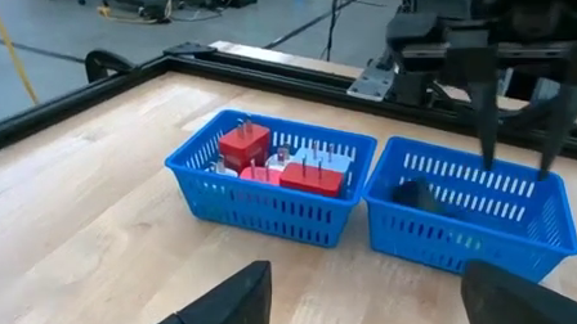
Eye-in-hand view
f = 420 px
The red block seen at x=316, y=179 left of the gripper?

yes

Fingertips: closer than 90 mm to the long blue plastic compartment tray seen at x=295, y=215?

no

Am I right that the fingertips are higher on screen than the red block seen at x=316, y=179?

no

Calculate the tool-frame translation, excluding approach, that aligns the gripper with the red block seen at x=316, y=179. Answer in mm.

left by 19 / down by 37

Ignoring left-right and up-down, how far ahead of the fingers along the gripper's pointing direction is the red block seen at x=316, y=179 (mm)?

208

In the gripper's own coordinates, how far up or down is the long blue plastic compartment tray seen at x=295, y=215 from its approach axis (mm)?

down by 64

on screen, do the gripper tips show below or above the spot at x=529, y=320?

above

